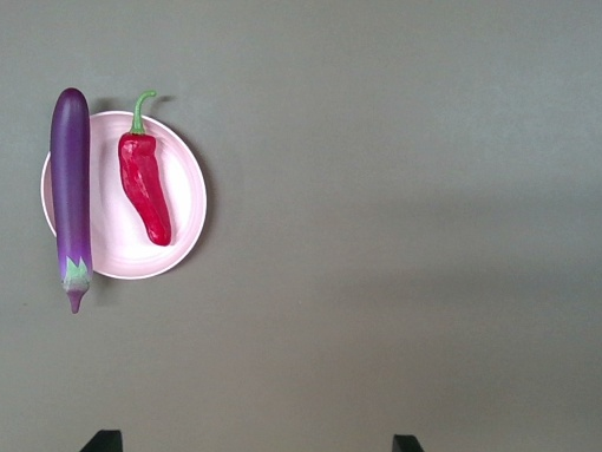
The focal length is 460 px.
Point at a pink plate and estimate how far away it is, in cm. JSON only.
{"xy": [124, 254], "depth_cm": 57.7}
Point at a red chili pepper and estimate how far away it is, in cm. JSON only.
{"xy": [139, 171], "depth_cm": 52.1}
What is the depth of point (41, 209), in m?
0.570
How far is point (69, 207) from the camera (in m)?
0.509
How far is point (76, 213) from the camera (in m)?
0.514
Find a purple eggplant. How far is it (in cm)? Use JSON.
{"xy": [69, 132], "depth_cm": 48.5}
